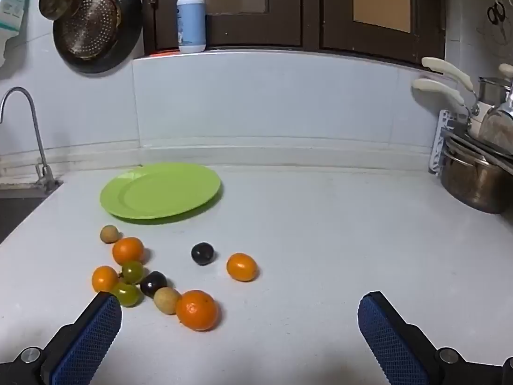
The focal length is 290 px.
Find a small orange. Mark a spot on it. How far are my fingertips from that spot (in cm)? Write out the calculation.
Where the fingertips would meet: at (242, 287), depth ≈ 12.9 cm
Small orange: at (198, 311), depth ≈ 25.1 cm
Ahead = object depth - fingertip depth = 25.1 - 12.9 = 12.2 cm
Right of the fingertips ≈ -3.9 cm
Down from the fingertips ≈ 5.8 cm
Total distance = √(ahead² + right² + down²) = √(12.2² + (-3.9)² + 5.8²) = 14.1 cm
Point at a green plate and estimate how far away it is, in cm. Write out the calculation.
Location: (159, 190)
Edge pixels: (100, 199), (220, 181)
Size in pixels = √((220 - 100)² + (199 - 181)²) = 121 px
Actual size ≈ 21.8 cm
Distance = focal length × actual size / size in pixels = 290 × 21.8 / 121 = 52.2 cm
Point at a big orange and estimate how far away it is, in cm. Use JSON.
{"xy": [127, 249], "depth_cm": 32.7}
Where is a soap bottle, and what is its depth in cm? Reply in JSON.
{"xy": [190, 6], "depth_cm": 47.6}
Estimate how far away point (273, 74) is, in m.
0.545
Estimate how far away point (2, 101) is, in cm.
37.6
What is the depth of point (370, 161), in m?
0.617
